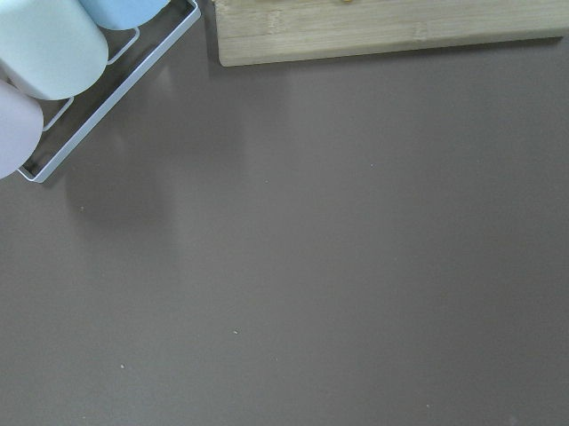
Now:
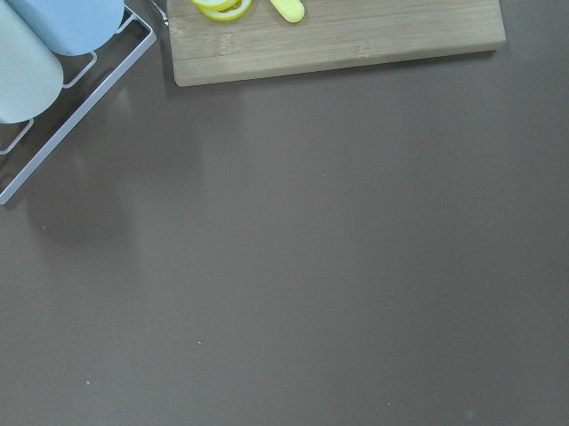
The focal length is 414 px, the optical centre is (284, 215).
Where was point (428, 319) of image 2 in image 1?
[475, 320]
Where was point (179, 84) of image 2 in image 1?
[223, 64]
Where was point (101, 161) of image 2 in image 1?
[141, 141]
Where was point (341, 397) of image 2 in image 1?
[379, 395]
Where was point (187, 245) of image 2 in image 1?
[226, 232]
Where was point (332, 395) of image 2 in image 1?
[370, 393]
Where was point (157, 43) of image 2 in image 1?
[202, 20]
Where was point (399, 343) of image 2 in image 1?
[442, 343]
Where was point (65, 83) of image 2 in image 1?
[108, 60]
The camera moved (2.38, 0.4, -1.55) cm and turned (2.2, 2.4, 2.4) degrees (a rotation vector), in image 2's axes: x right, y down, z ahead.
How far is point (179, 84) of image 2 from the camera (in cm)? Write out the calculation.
Same point in image 1: (223, 64)
Lens distortion: small
Without the rotation = (223, 64) rotated by (-2.2, -2.4, -2.4) degrees = (200, 84)
Disparity in x = 200 - 179 = 21 px
Pixels from centre = 200 - 284 = -84 px
Depth = (focal length * move right - pixels from centre * move ahead) / disparity = (414 * 2.38 - (-84) * (-1.55)) / 21 = (985.32 - 130.2) / 21 = 855.12 / 21 = 40.7 cm
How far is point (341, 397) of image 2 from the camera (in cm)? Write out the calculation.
Same point in image 1: (379, 395)
Lens distortion: small
Without the rotation = (379, 395) rotated by (-2.2, -2.4, -2.4) degrees = (370, 409)
Disparity in x = 370 - 341 = 29 px
Pixels from centre = 370 - 284 = 86 px
Depth = (focal length * move right - pixels from centre * move ahead) / disparity = (414 * 2.38 - 86 * (-1.55)) / 29 = (985.32 - (-133.3)) / 29 = 1118.62 / 29 = 38.6 cm
